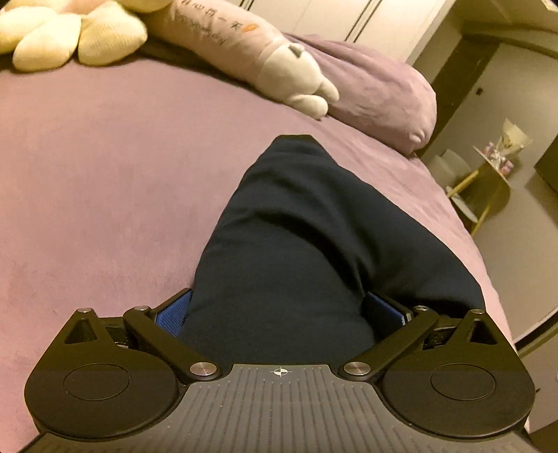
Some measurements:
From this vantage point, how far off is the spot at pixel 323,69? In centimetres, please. About 54.5 centimetres
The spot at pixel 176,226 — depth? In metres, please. About 0.185 metres
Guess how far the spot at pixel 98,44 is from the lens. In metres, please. About 0.300 metres
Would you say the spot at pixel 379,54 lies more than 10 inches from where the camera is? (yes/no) Yes
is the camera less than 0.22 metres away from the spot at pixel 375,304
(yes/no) Yes
